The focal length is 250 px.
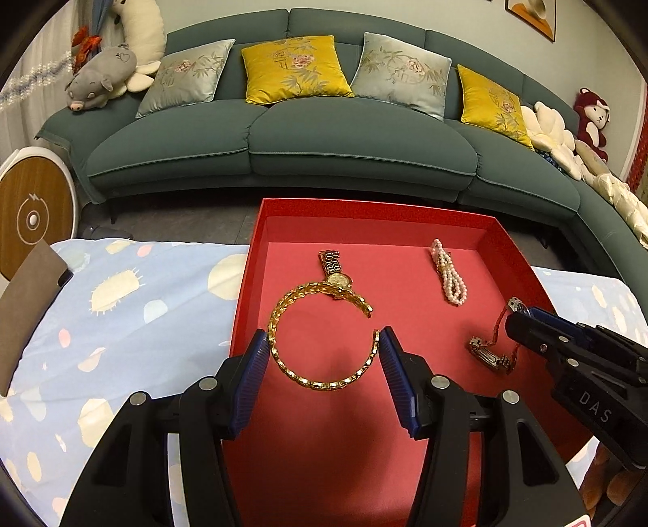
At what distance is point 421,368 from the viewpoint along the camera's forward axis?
0.084 m

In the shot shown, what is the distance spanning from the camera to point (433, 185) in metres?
0.702

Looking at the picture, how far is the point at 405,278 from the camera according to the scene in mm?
217

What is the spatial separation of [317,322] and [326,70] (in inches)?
39.91

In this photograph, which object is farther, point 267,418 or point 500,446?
point 267,418

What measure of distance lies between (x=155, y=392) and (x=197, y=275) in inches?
4.17

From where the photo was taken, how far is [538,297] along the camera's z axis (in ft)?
0.528

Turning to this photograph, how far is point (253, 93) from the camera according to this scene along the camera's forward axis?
2.458 feet

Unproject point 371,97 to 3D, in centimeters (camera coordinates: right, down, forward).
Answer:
(19.1, -72.1, 83.8)

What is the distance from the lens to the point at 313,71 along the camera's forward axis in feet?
2.439

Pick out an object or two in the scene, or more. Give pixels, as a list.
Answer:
- gold bangle (320, 337)

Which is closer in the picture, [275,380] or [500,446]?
[500,446]

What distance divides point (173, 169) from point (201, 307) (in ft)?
2.185

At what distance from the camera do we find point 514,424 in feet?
0.159

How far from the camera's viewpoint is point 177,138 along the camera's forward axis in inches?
22.84

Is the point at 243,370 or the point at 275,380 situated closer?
the point at 243,370

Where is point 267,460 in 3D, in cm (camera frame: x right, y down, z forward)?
(-3.4, 10.9, 11.4)

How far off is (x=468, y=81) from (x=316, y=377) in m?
1.360
